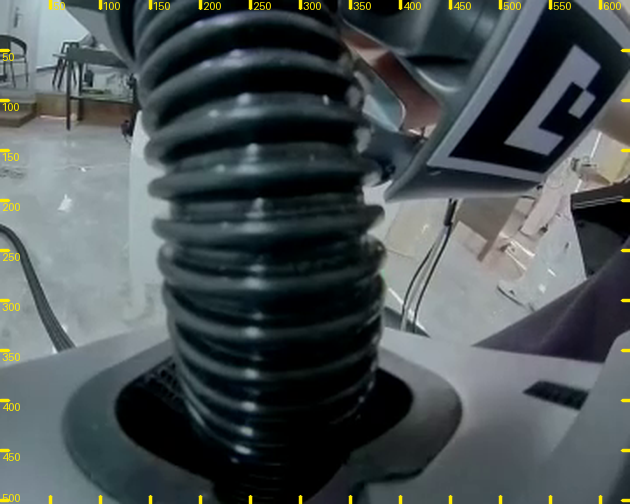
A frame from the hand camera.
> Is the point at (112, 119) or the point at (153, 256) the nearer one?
The point at (153, 256).
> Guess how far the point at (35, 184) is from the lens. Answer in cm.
~105.9 cm.
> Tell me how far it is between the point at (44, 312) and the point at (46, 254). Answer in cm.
~34.1 cm.
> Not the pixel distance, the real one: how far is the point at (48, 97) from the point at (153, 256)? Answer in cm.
~295.8 cm.
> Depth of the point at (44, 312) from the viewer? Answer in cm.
~67.1 cm.
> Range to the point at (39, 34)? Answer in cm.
~197.4 cm.
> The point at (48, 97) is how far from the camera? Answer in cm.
~167.8 cm.
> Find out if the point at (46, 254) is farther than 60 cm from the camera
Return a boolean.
True
